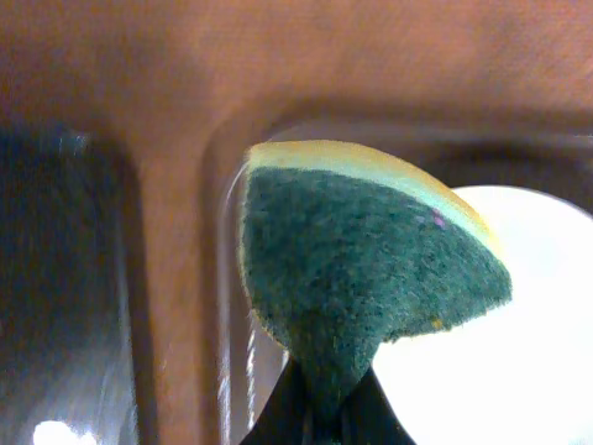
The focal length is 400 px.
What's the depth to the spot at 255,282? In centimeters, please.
about 8 cm
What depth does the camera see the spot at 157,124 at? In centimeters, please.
about 21 cm
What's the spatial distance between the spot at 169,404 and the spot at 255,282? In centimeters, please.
about 18 cm
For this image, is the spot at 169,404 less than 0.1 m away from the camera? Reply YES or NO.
NO
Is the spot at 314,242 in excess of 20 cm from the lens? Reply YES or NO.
NO
